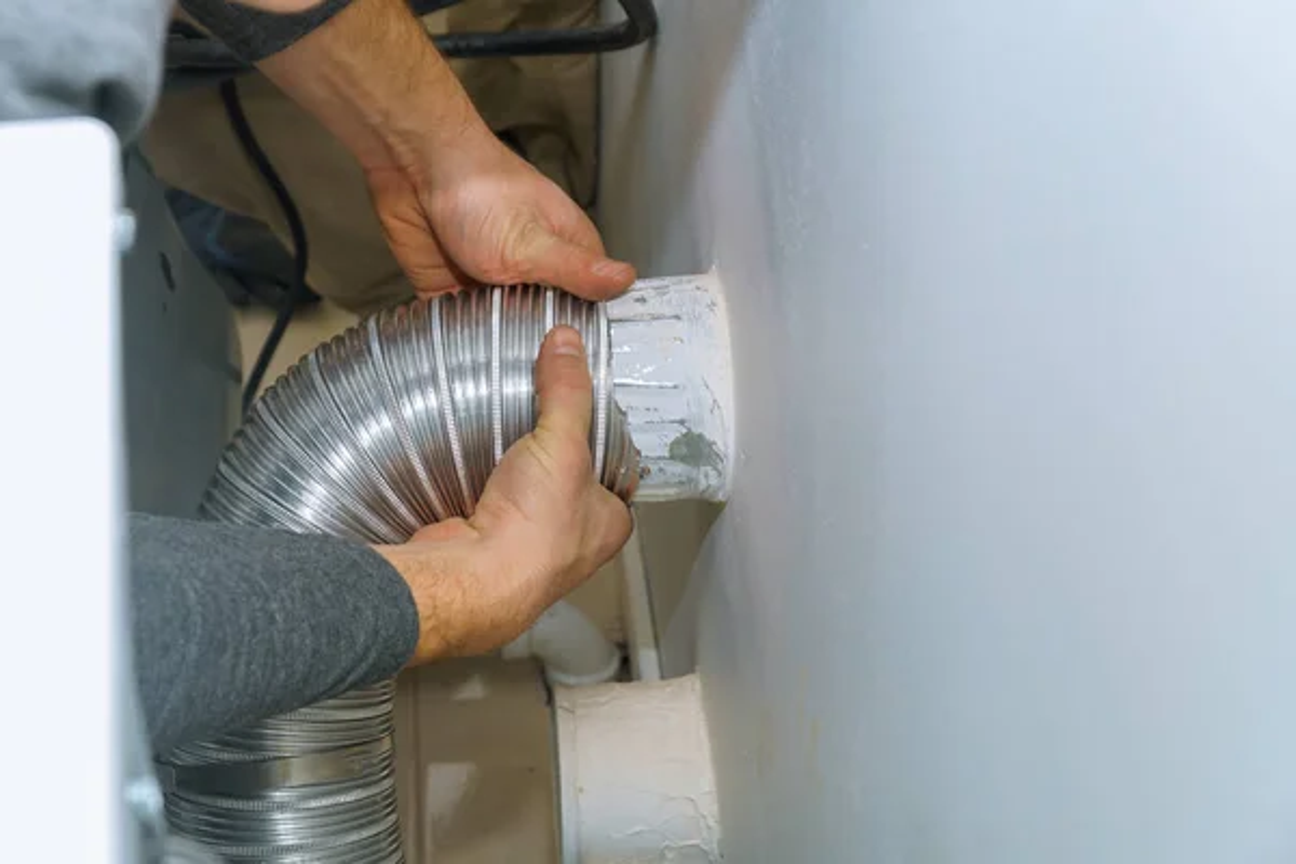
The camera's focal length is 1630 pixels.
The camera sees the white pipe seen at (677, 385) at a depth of 0.752 m.
